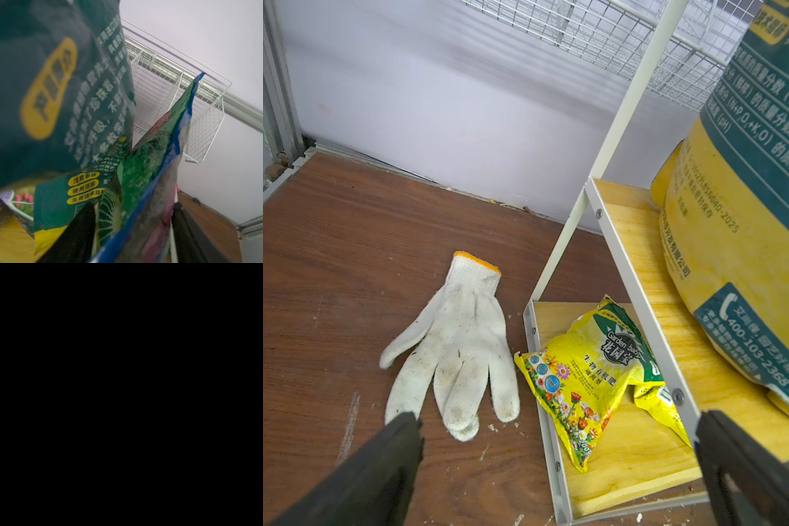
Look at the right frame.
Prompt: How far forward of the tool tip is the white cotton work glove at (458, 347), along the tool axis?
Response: 17.5 centimetres

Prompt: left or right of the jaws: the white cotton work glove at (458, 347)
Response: left

